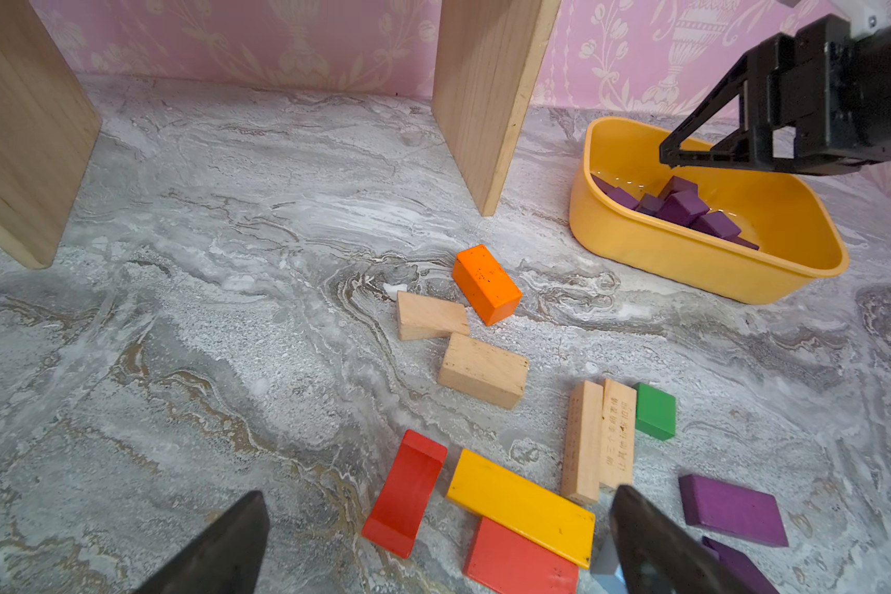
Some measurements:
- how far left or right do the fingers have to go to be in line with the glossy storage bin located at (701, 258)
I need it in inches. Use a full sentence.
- The side offset from the fingertips to the glossy storage bin located at (701, 258) works out to 9.4 in to the right.
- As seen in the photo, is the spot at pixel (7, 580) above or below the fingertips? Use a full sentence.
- The spot at pixel (7, 580) appears below the fingertips in the photo.
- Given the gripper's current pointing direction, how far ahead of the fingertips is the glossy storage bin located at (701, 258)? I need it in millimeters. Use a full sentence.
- The fingertips would draw level with the glossy storage bin located at (701, 258) after a forward move of 240 mm.
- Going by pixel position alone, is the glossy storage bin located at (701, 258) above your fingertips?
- Yes.
